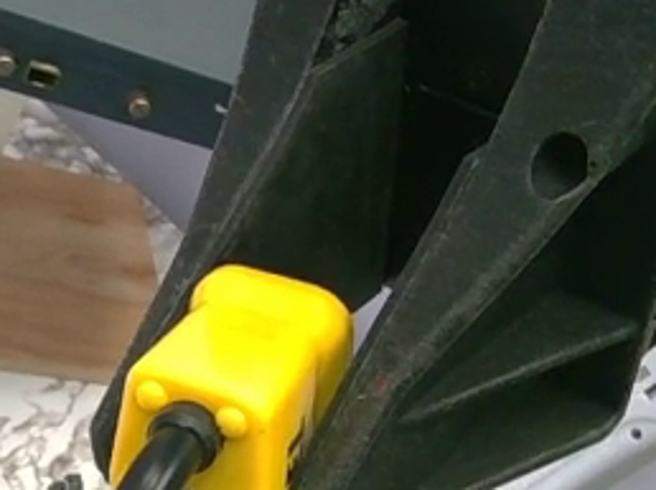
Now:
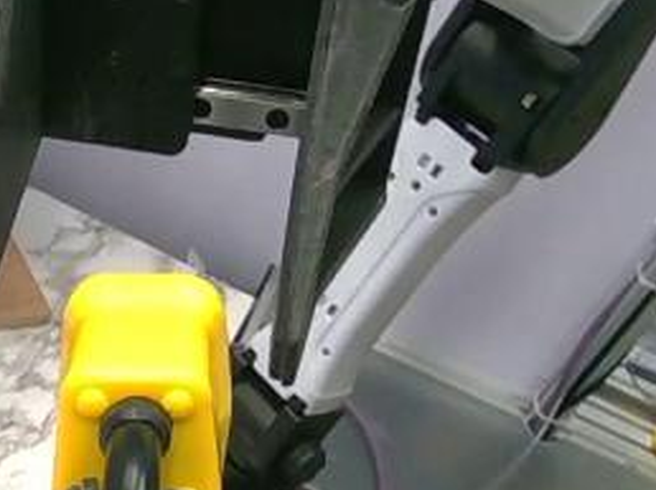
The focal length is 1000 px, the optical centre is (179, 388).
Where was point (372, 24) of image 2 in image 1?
moved
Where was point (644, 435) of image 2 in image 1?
out of view
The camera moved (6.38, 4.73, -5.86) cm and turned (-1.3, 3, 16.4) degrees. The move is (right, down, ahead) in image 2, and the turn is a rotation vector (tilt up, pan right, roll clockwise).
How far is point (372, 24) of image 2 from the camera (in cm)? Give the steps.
Match in image 1: it moved, so can't triangulate
Depth by eye ≈ 19.4 cm
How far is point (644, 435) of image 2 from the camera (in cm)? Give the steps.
Match in image 1: out of view, so can't triangulate
Depth by eye ≈ 99.5 cm
